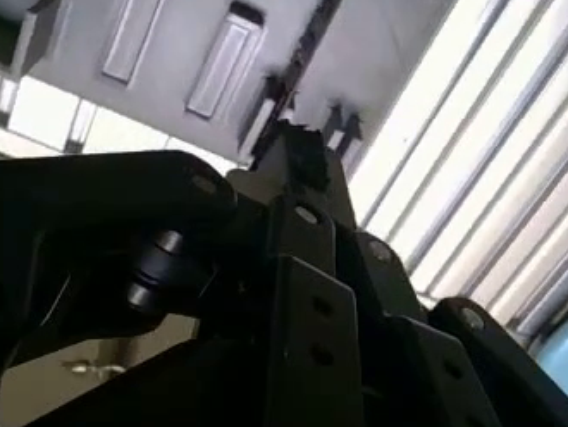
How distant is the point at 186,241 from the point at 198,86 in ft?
0.745

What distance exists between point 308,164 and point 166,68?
19.4 centimetres

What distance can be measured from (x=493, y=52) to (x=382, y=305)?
25.1cm

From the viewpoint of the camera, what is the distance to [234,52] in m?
0.313

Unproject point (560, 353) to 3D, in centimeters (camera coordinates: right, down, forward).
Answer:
(15.6, 7.9, 38.5)

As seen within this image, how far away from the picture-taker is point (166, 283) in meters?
0.105

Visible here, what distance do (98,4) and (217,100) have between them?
69 millimetres

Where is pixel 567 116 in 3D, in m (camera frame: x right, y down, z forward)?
(0.143, -0.049, 0.343)

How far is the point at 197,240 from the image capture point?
0.347ft

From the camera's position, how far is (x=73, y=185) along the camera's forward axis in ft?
0.307

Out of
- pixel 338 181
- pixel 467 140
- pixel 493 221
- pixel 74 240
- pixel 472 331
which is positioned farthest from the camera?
pixel 493 221

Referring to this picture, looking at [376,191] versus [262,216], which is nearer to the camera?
[262,216]

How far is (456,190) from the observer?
0.369m

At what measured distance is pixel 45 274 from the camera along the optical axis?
0.286 ft

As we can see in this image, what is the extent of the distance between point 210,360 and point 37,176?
1.34 inches

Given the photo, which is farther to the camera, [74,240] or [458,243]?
[458,243]

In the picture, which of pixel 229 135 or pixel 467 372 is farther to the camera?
pixel 229 135

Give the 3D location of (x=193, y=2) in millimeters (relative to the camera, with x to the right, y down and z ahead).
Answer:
(-41, -96, 306)

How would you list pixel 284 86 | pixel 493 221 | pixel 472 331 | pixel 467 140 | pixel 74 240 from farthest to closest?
pixel 493 221 → pixel 467 140 → pixel 284 86 → pixel 472 331 → pixel 74 240

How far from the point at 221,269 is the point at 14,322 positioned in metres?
0.043

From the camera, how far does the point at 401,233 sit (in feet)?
1.249

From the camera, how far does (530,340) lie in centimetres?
41.8

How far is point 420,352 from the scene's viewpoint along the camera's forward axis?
93 mm
